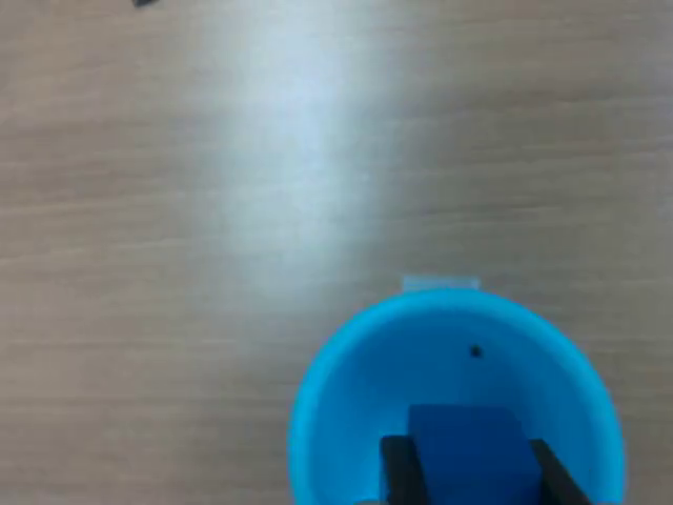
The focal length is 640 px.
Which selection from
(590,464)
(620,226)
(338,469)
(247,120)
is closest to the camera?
(590,464)

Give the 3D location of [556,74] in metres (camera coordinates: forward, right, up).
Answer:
(0.283, 0.097, 0.079)

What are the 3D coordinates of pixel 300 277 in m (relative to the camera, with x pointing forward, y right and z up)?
(0.283, -0.016, -0.010)

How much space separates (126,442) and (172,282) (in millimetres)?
71

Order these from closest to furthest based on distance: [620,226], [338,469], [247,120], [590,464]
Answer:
1. [590,464]
2. [338,469]
3. [620,226]
4. [247,120]

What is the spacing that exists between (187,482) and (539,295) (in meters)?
0.169

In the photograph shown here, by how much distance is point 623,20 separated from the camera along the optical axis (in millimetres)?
283

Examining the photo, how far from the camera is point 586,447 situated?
19.9 cm

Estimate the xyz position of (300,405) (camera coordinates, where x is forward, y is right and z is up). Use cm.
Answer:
(20.6, -1.1, -4.8)

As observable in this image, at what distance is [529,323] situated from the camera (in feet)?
0.641

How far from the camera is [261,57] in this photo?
29.7 cm

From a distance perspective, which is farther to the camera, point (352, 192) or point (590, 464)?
point (352, 192)

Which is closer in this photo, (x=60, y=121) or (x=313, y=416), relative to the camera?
(x=313, y=416)

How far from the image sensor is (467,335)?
0.251 meters

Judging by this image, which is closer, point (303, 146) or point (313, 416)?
point (313, 416)

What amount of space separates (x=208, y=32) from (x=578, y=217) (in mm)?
186

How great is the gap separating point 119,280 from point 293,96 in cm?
11.4

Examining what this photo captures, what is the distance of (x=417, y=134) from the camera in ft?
0.938

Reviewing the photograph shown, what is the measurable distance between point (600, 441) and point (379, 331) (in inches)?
2.93

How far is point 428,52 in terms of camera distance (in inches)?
11.41

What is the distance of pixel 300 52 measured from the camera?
0.295 meters

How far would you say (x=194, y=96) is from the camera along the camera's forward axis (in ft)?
0.977

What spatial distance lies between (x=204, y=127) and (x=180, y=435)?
13.7 cm
